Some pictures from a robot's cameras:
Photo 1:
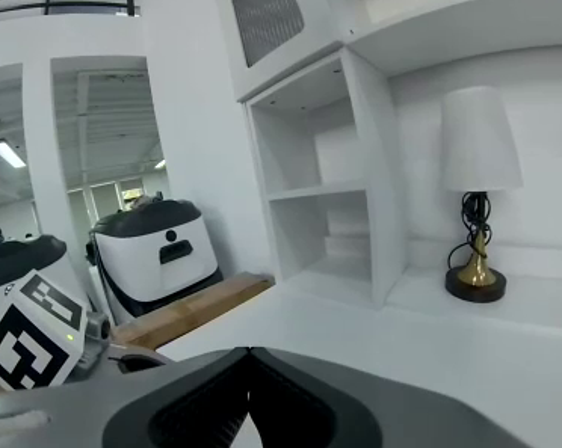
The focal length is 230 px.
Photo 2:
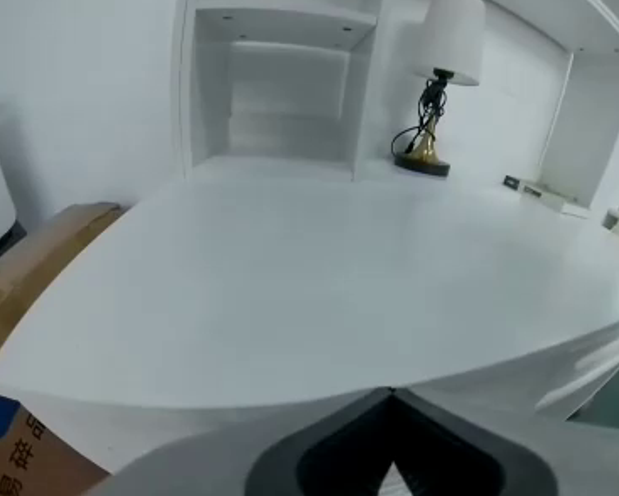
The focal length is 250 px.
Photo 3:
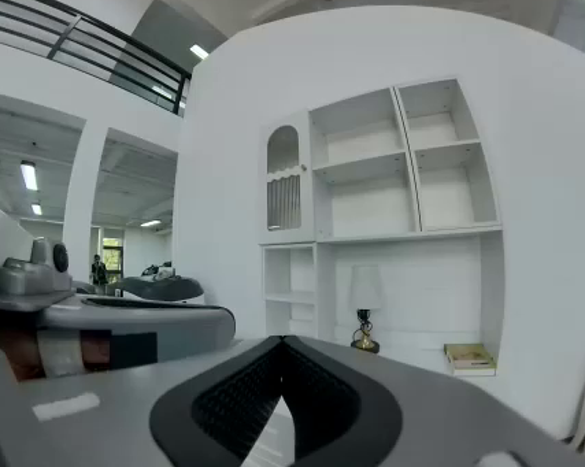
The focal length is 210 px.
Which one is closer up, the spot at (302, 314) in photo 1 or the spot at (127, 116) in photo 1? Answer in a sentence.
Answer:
Checking the spot at (302, 314) in photo 1 against the spot at (127, 116) in photo 1, the one with less depth is the spot at (302, 314) in photo 1.
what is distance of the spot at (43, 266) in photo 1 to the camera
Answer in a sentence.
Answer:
The spot at (43, 266) in photo 1 lies at roughly 0.510 meters from the camera.
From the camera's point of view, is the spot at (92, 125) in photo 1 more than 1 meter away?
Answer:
Yes.
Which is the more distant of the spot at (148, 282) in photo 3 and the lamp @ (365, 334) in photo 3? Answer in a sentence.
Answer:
Measured from the camera, the farther of the spot at (148, 282) in photo 3 and the lamp @ (365, 334) in photo 3 is the spot at (148, 282) in photo 3.
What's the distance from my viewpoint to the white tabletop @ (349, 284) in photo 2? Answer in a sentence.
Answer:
Looking through the camera, the white tabletop @ (349, 284) in photo 2 is about 0.177 meters away.
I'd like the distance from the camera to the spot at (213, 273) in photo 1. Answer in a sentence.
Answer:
Along the camera's viewing axis, the spot at (213, 273) in photo 1 is 1.107 meters out.
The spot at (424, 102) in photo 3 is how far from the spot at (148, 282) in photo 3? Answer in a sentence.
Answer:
The real-world distance between the spot at (148, 282) in photo 3 and the spot at (424, 102) in photo 3 is approximately 1.745 meters.
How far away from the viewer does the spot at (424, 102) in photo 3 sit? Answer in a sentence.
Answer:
Looking through the camera, the spot at (424, 102) in photo 3 is about 0.764 meters away.
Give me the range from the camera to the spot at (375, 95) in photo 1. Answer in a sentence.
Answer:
The distance between the lens and the spot at (375, 95) in photo 1 is 0.423 meters.
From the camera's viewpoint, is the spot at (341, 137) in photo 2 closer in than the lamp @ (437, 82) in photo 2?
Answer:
No.
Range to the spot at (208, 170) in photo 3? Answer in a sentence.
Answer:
The z-distance from the camera to the spot at (208, 170) in photo 3 is 1.642 meters.
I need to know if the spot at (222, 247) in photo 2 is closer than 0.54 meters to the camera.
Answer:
Yes.
